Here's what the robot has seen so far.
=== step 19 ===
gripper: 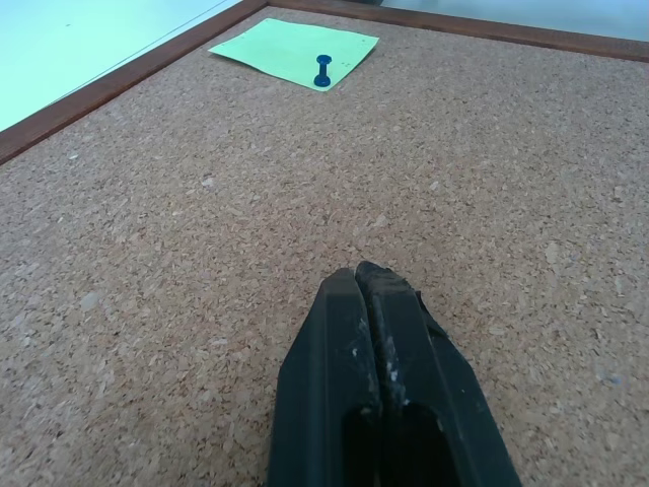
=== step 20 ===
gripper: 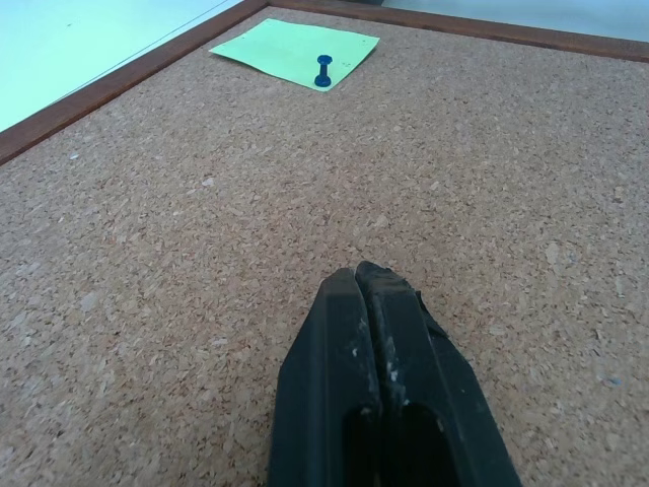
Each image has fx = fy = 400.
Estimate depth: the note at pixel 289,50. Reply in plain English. Approximately 21.2 centimeters.
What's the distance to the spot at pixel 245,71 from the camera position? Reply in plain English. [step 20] Somewhere near 20.0 centimeters.
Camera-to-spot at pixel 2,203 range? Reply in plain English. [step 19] 14.4 centimeters or so.
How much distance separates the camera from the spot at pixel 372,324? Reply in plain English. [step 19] Roughly 7.0 centimeters.
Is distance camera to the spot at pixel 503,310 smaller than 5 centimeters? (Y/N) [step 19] N
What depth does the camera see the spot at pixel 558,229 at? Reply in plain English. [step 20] About 13.0 centimeters from the camera.
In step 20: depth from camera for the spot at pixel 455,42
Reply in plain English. Estimated at 21.3 centimeters.
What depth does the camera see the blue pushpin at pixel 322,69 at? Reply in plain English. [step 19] The blue pushpin at pixel 322,69 sits about 18.6 centimeters away.
